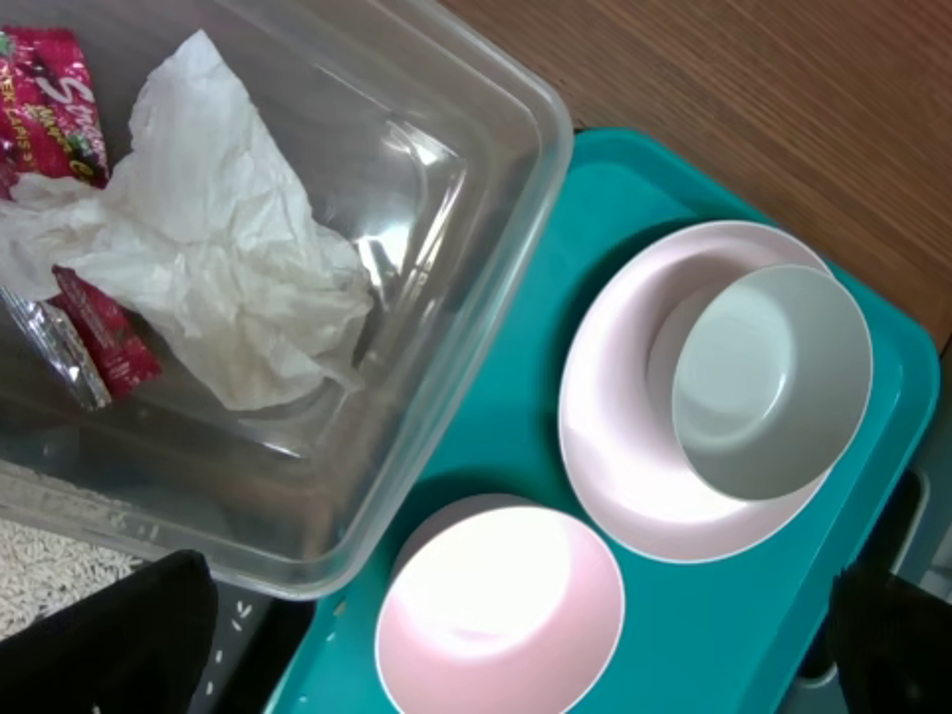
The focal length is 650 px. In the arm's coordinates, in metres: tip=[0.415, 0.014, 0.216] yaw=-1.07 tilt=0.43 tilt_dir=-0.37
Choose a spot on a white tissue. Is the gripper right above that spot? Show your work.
White tissue: at (199, 240)
Spot straight below the gripper: (366, 348)
Error right in the image ≈ -0.063 m
Error up in the image ≈ 0.049 m
Image right, in the arm's axes = (cos(yaw), sin(yaw)) = (cos(-1.07), sin(-1.07)) = (0.480, -0.877)
Image up, in the arm's axes = (-sin(yaw), cos(yaw)) = (0.877, 0.480)
Move = error right × image right + error up × image up = -0.063 × (0.480, -0.877) + 0.049 × (0.877, 0.480) = (0.013, 0.079) m
New position = tip + move = (0.415, 0.014) + (0.013, 0.079) = (0.428, 0.093) m
Distance to move = √(0.013² + 0.079²) = 0.080 m
Lined up (within 0.02 m)? 0.080 ≥ 0.02, so no
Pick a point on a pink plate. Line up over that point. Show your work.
Pink plate: at (649, 502)
Spot straight below the gripper: (366, 348)
Error right in the image ≈ 0.150 m
Error up in the image ≈ -0.093 m
Image right, in the arm's axes = (cos(yaw), sin(yaw)) = (cos(-1.07), sin(-1.07)) = (0.480, -0.877)
Image up, in the arm's axes = (-sin(yaw), cos(yaw)) = (0.877, 0.480)
Move = error right × image right + error up × image up = 0.150 × (0.480, -0.877) + (-0.093) × (0.877, 0.480) = (-0.010, -0.176) m
New position = tip + move = (0.415, 0.014) + (-0.010, -0.176) = (0.405, -0.162) m
Distance to move = √((-0.010)² + (-0.176)²) = 0.176 m
Lined up before moving (within 0.02 m)? 0.176 ≥ 0.02, so no
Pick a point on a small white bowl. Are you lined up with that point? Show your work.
Small white bowl: at (504, 603)
Spot straight below the gripper: (366, 348)
Error right in the image ≈ 0.065 m
Error up in the image ≈ -0.138 m
Image right, in the arm's axes = (cos(yaw), sin(yaw)) = (cos(-1.07), sin(-1.07)) = (0.480, -0.877)
Image up, in the arm's axes = (-sin(yaw), cos(yaw)) = (0.877, 0.480)
Move = error right × image right + error up × image up = 0.065 × (0.480, -0.877) + (-0.138) × (0.877, 0.480) = (-0.090, -0.123) m
New position = tip + move = (0.415, 0.014) + (-0.090, -0.123) = (0.325, -0.109) m
Distance to move = √((-0.090)² + (-0.123)²) = 0.152 m
Lined up (within 0.02 m)? 0.152 ≥ 0.02, so no
